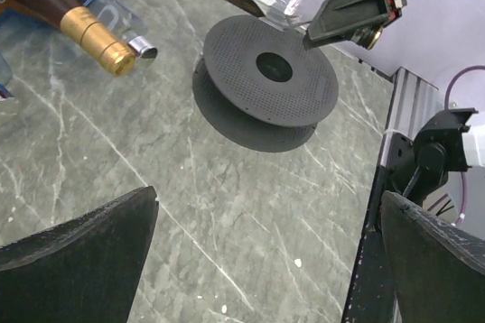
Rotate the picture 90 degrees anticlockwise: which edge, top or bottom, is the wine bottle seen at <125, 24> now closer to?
bottom
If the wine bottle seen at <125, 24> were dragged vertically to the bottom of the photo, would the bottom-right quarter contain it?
no
